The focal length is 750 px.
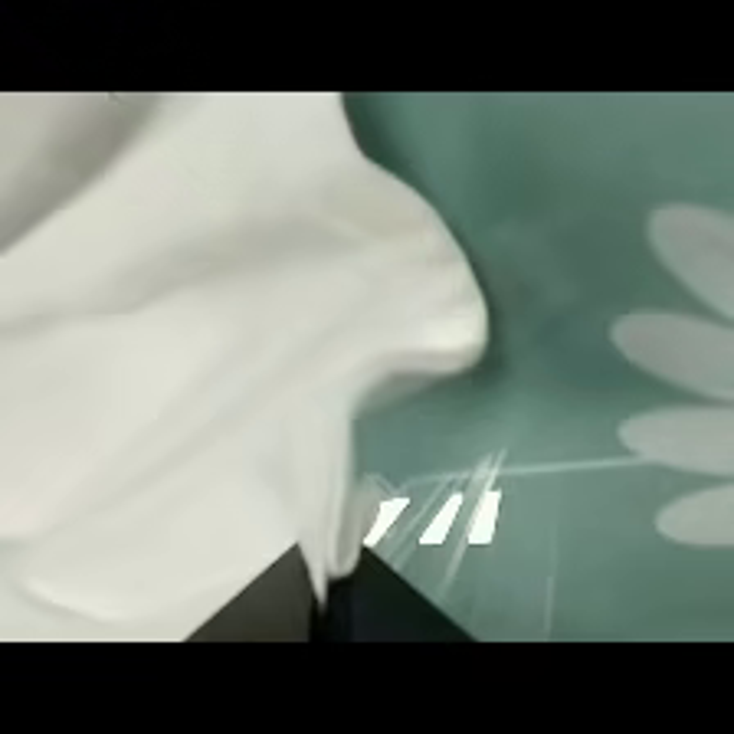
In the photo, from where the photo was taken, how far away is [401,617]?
14.0 cm
